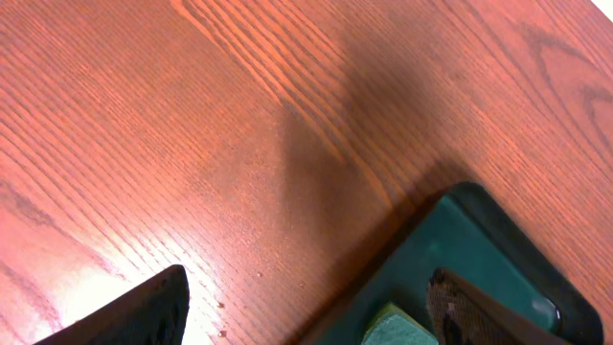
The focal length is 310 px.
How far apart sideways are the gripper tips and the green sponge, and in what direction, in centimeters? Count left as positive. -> -6.6
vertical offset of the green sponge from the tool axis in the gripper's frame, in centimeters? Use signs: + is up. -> -13.9
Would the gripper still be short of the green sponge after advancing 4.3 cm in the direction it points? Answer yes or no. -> yes
